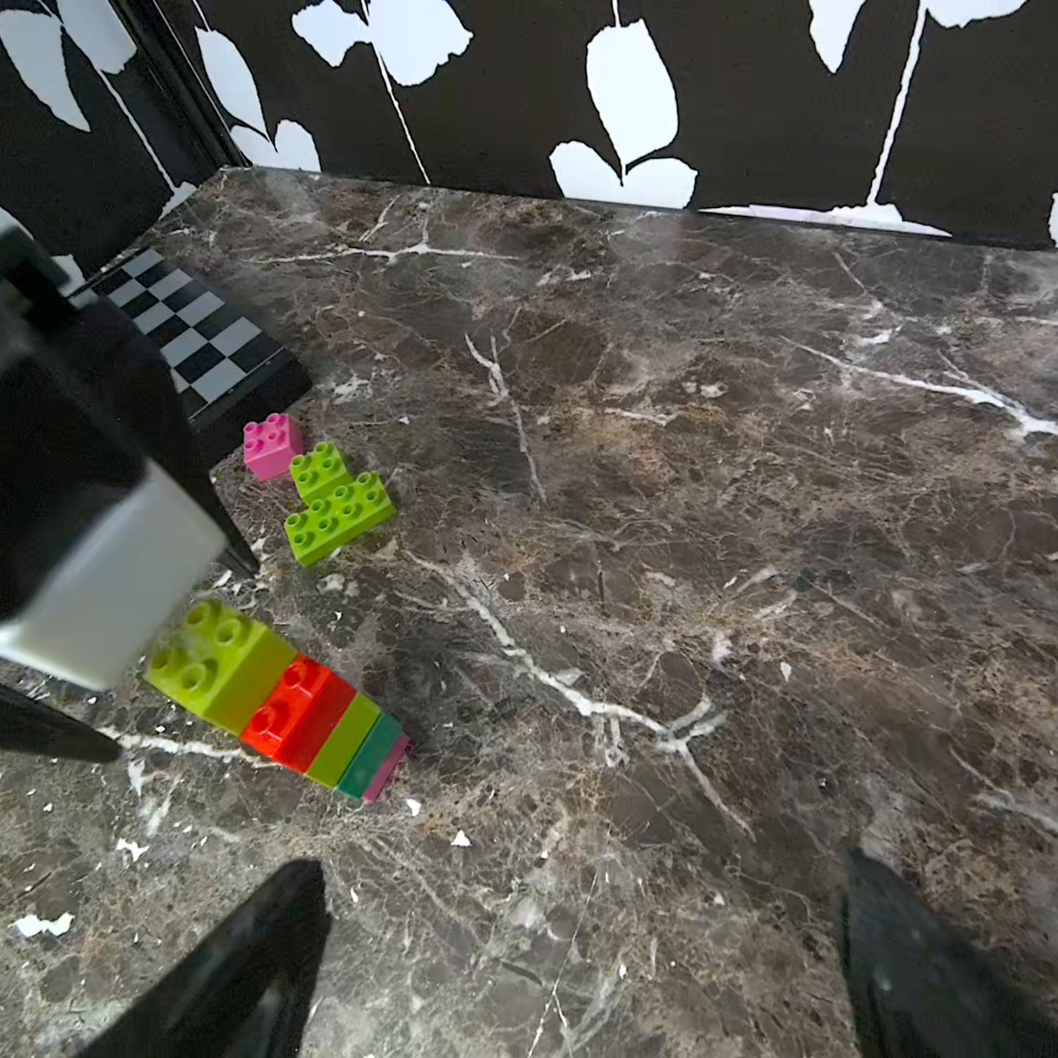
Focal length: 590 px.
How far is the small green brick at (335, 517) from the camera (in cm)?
34.4
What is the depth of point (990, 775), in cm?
24.1
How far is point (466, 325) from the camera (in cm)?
45.6
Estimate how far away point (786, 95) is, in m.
0.426
